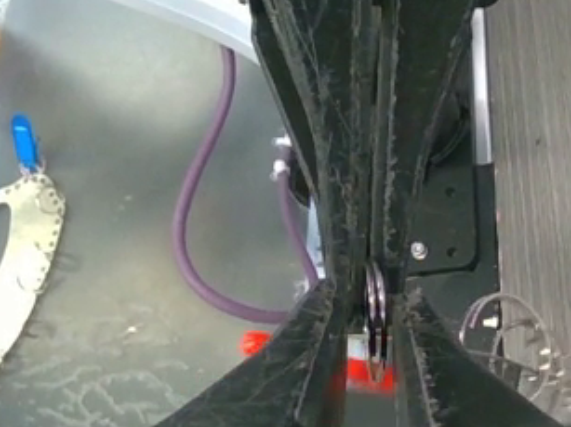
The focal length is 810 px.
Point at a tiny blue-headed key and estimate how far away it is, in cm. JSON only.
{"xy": [28, 151], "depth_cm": 65.2}
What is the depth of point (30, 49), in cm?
72.4
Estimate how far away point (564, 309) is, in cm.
45.8
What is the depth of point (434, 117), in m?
0.146
